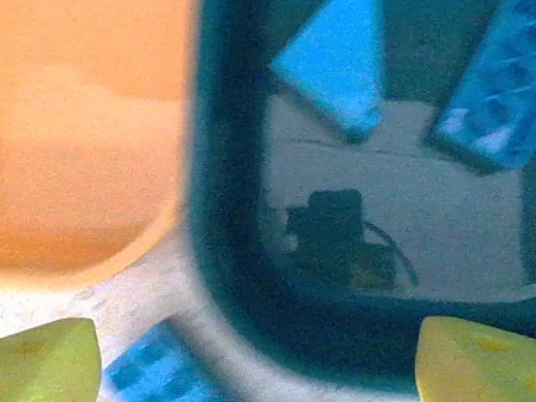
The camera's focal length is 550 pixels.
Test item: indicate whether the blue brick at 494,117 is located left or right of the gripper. Right
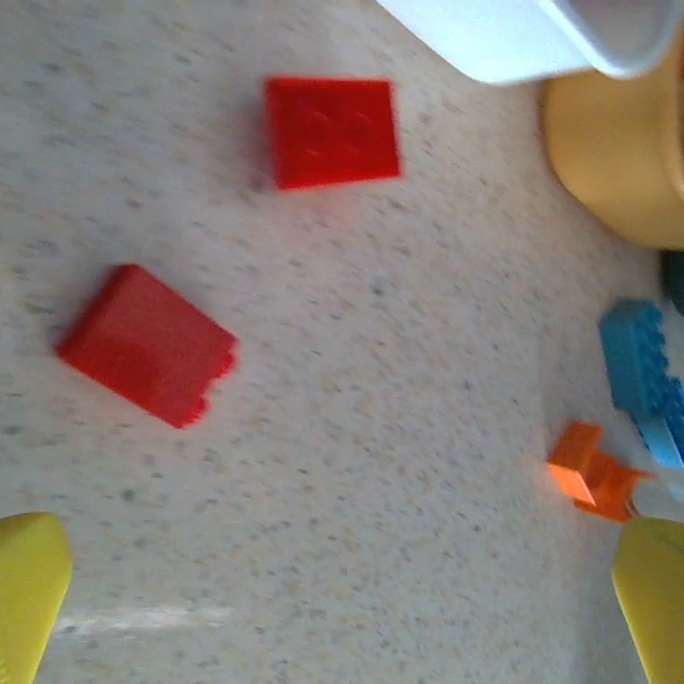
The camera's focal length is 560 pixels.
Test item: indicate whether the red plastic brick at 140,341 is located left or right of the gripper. Left
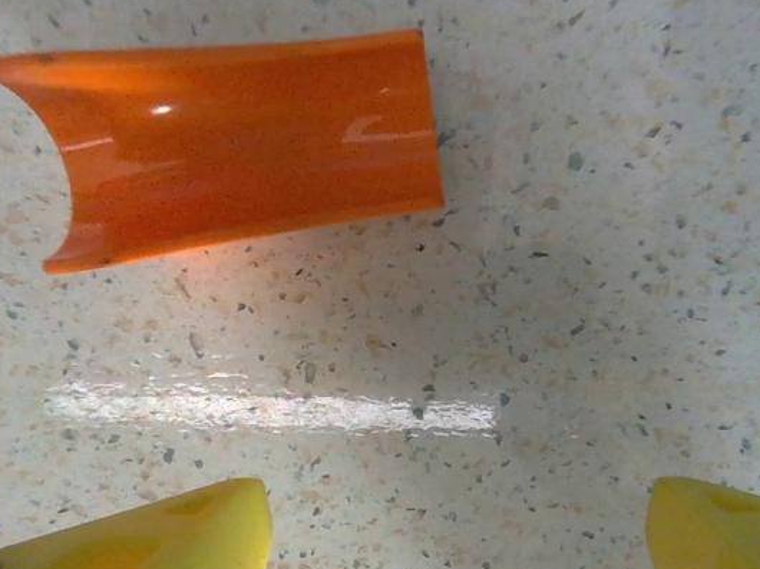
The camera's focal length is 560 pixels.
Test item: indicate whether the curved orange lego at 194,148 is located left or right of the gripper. Left
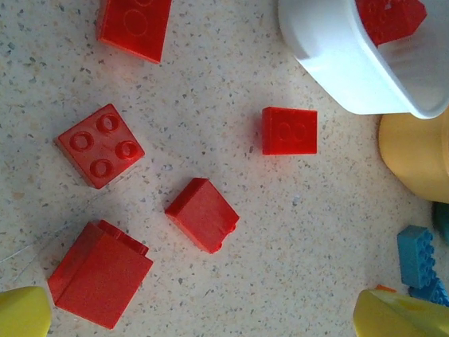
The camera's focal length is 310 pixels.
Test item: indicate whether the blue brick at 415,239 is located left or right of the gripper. Right
